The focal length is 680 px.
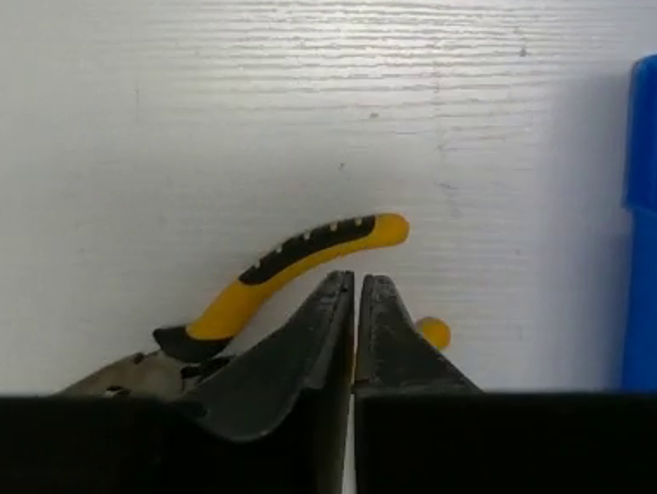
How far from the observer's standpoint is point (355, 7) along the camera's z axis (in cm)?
23.0

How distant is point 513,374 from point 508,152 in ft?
0.280

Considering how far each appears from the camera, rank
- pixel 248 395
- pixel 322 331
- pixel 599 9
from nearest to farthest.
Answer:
1. pixel 248 395
2. pixel 322 331
3. pixel 599 9

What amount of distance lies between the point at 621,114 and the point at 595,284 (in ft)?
0.213

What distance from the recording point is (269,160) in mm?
240

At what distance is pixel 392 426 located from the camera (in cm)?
3.3

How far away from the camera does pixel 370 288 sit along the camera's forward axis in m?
0.133

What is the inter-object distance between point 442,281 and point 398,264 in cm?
1.8

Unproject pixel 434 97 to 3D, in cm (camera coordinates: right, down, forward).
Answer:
(3.8, -5.3, 23.7)

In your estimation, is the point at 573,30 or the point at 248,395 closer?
the point at 248,395

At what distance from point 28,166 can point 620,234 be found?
21.5 centimetres

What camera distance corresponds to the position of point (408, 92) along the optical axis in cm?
23.6

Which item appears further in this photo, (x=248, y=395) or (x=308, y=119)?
(x=308, y=119)

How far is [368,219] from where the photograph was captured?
0.780 feet

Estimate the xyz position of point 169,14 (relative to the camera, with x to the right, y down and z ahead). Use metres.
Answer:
(-0.054, -0.079, 0.230)

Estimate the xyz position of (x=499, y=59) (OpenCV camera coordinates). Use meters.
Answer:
(0.061, -0.067, 0.234)

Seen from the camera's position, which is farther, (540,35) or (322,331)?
(540,35)

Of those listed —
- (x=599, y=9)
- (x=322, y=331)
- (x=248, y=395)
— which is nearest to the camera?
(x=248, y=395)

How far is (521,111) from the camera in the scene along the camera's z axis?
23.8 centimetres

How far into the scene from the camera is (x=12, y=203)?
0.242 m

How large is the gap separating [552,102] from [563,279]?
2.62 inches

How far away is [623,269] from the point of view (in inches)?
9.86
